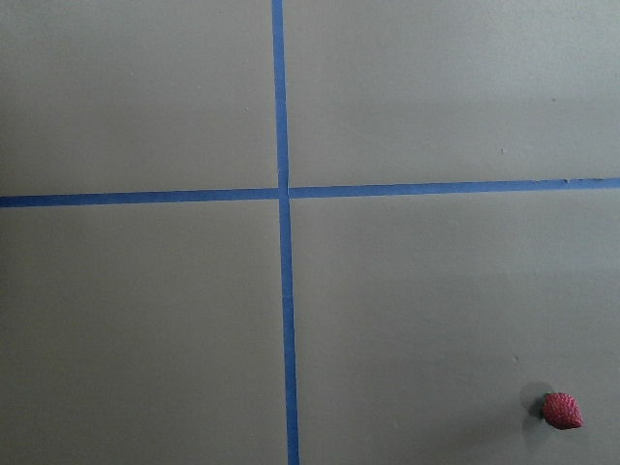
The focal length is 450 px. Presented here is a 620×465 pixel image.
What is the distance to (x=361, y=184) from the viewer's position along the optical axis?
41.2cm

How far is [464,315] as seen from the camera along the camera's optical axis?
0.41m

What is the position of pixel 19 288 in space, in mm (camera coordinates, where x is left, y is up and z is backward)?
(254, -46, -393)

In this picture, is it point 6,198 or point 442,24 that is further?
point 442,24

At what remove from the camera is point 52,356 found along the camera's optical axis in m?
0.39

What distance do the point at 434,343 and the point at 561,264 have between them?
140mm

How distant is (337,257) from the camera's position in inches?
16.05

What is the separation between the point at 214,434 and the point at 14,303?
20.9cm

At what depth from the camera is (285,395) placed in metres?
0.40

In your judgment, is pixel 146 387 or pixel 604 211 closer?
pixel 146 387

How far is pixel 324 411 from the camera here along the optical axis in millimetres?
400

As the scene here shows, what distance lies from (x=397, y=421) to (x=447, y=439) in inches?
1.87

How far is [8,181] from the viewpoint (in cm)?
39.7

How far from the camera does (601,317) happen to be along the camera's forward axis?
417 mm

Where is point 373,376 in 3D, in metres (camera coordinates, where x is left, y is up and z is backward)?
(-0.056, -0.126, -0.404)

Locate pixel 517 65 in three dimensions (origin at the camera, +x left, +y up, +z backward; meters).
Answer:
(-0.196, 0.161, -0.425)

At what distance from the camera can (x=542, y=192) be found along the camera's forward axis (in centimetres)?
42.0

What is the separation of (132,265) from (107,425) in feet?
0.46

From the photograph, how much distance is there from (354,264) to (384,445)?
162mm

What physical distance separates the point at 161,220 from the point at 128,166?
5.7cm

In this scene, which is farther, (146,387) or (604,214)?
(604,214)
